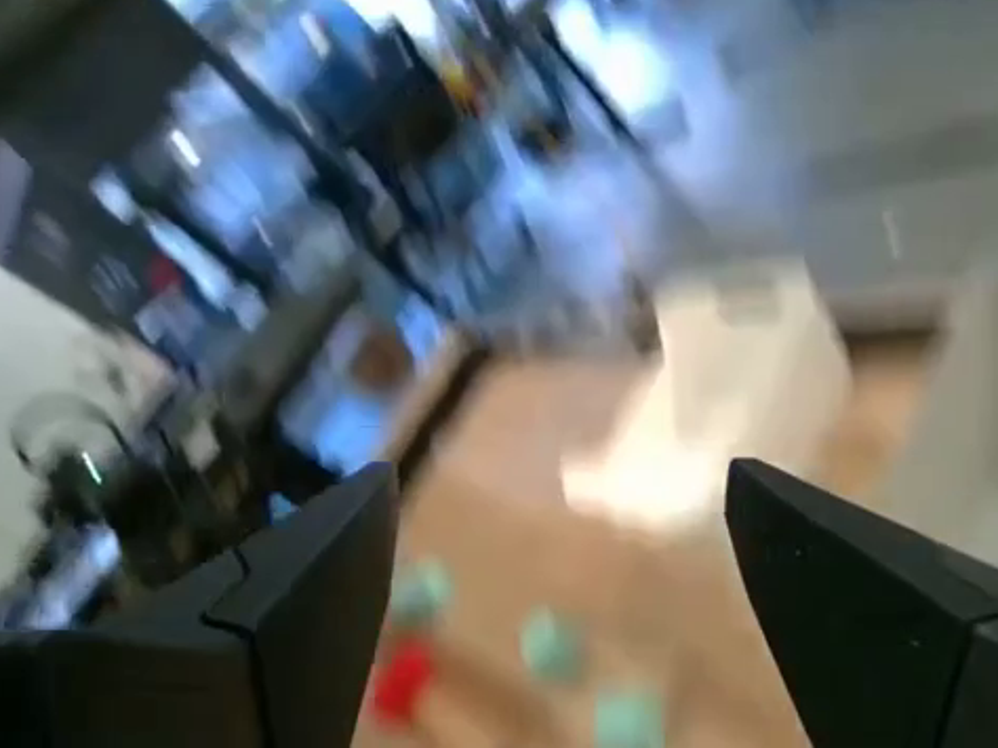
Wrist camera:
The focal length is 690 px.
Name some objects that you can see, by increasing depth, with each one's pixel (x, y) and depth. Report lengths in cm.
- mint green block: [550, 647], 47.9 cm
- white box: [752, 363], 55.6 cm
- red block: [398, 685], 58.1 cm
- mint green block: [420, 595], 64.6 cm

